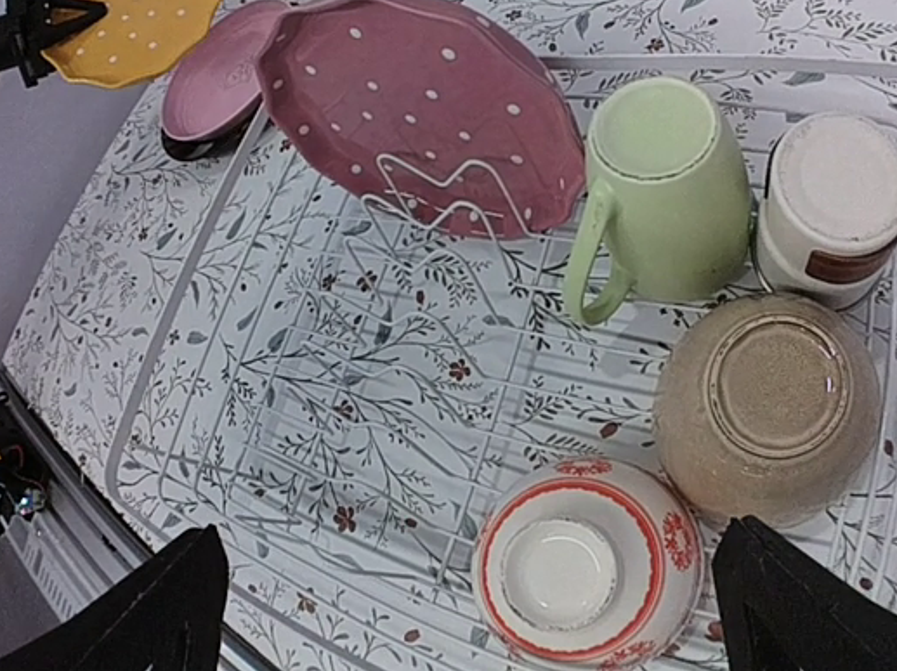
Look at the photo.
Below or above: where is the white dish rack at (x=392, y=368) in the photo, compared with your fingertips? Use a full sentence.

In the photo, the white dish rack at (x=392, y=368) is above the fingertips.

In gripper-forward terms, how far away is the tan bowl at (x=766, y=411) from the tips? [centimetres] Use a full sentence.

Projected onto the approach axis, the distance from the fingertips to the tan bowl at (x=766, y=411) comes to 9.7 centimeters.

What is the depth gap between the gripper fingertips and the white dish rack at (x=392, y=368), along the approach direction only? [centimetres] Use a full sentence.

The fingertips would draw level with the white dish rack at (x=392, y=368) after a forward move of 25.6 centimeters.

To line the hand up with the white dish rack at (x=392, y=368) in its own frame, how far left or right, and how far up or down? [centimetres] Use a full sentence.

To line the gripper up with the white dish rack at (x=392, y=368) in its own frame, it should move 4.6 centimeters to the left and 14.0 centimeters down.

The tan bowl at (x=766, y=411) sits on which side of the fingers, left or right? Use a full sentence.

In the photo, the tan bowl at (x=766, y=411) is found to the right of the gripper.

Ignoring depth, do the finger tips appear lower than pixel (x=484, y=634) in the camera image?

No.

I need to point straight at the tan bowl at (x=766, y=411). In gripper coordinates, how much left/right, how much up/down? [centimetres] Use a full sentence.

To center the tan bowl at (x=766, y=411) on the tool axis, the gripper moves 11.7 centimeters to the right and 5.2 centimeters down.

